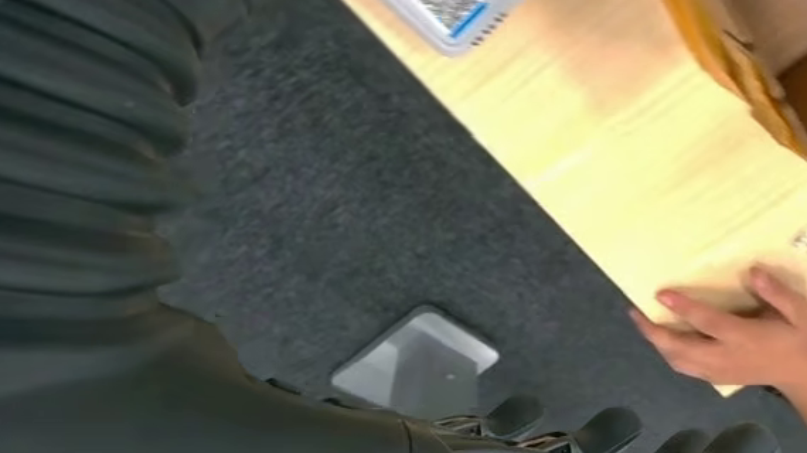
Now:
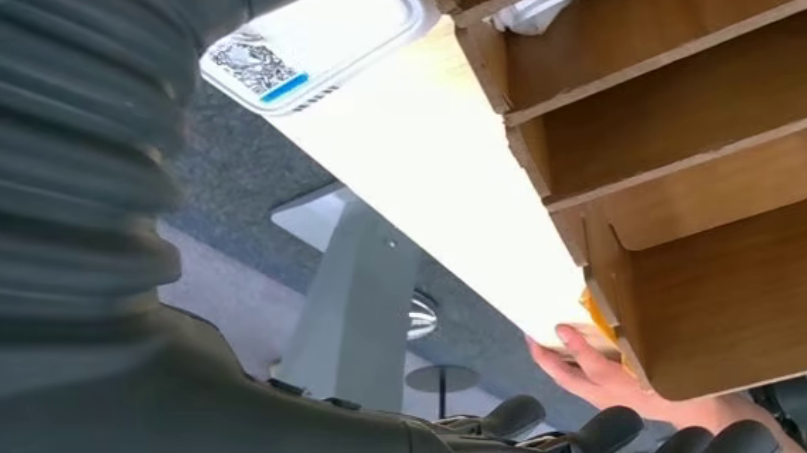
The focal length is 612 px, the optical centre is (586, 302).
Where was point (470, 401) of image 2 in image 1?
out of view
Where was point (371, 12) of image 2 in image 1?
out of view
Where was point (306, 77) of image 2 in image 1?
[487, 5]
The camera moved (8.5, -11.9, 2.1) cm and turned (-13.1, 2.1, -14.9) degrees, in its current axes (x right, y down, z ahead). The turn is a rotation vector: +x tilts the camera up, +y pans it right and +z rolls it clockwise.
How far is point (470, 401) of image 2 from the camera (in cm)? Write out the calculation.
In image 1: out of view, so can't triangulate
Depth by eye ≈ 290.6 cm
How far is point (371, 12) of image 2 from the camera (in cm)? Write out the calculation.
In image 1: out of view, so can't triangulate
Depth by eye ≈ 19.1 cm
